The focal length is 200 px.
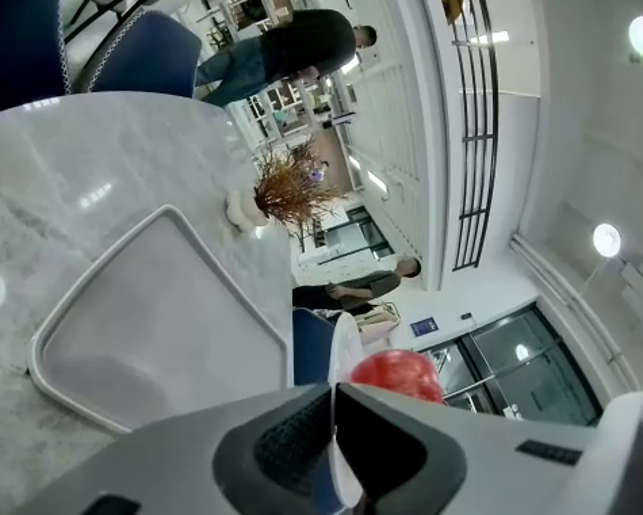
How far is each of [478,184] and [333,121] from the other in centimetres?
248.1

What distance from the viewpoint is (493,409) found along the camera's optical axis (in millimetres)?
2011

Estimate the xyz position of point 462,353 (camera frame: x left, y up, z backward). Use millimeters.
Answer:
(-2507, -1640, -2914)

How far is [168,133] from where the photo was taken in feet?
1.077

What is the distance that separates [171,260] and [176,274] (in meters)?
0.020

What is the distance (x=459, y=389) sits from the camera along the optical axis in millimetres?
2430

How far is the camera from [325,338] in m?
0.892

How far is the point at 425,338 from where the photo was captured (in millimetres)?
3076

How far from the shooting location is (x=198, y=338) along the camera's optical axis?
0.797 feet

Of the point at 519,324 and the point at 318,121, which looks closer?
the point at 318,121

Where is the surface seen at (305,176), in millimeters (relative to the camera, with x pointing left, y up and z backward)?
(35, 173, -430)

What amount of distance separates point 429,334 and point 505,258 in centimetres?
265.4

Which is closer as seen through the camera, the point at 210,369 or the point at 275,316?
the point at 210,369

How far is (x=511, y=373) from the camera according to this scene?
2.310 meters

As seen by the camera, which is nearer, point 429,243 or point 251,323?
point 251,323

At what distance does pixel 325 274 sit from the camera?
4.496 m

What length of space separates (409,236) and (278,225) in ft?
13.532
